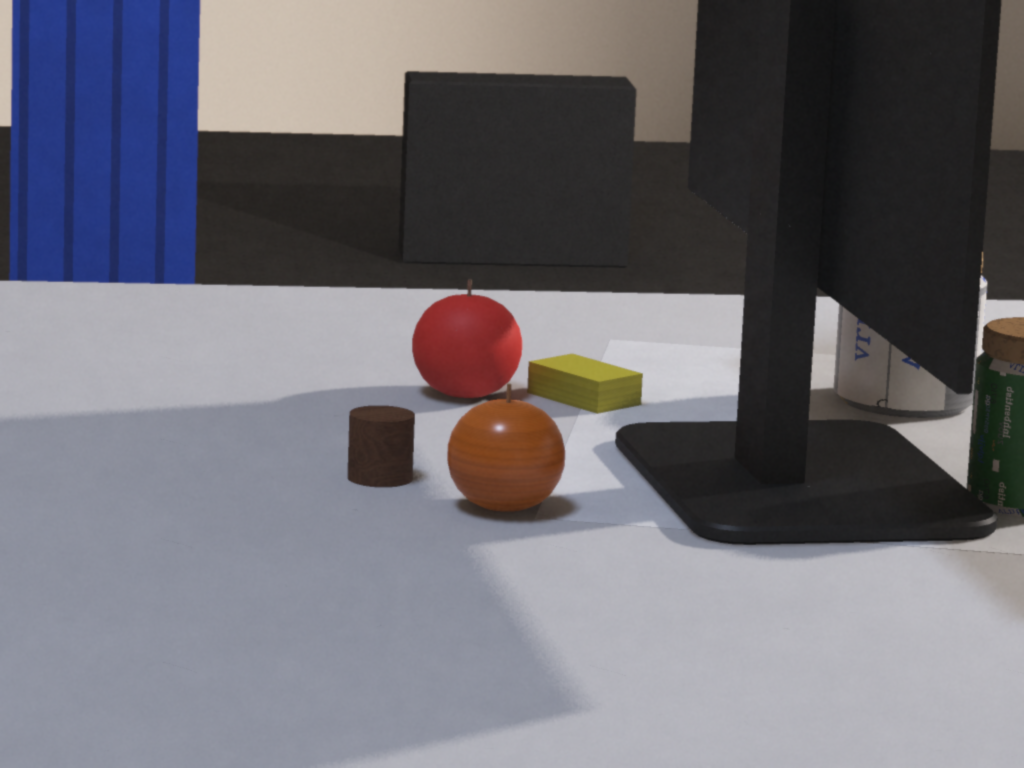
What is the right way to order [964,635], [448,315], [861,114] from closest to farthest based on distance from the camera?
[964,635]
[861,114]
[448,315]

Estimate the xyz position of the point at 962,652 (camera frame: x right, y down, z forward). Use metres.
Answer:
(0.217, 0.129, 1.719)

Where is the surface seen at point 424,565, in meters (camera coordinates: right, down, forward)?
(-0.045, 0.093, 1.821)

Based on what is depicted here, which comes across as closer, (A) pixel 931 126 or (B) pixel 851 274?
(A) pixel 931 126

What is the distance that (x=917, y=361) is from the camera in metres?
1.779

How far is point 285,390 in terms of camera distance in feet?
7.088

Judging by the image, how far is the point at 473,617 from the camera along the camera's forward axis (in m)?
1.740

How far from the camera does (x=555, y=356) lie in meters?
2.189

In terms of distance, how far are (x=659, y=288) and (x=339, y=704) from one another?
3.764 metres

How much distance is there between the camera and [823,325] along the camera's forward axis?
2394 millimetres

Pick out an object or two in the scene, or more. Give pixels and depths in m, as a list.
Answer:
- block [585,383]: 2.140 m

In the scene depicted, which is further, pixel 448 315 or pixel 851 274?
pixel 448 315

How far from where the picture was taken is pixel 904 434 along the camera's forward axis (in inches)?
83.43

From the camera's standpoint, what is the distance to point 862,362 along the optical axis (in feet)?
7.080

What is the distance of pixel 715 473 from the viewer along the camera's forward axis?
1978 millimetres

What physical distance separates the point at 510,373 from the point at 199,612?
46.0cm

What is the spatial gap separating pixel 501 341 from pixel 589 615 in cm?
41.1

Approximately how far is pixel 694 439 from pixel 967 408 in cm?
22.0
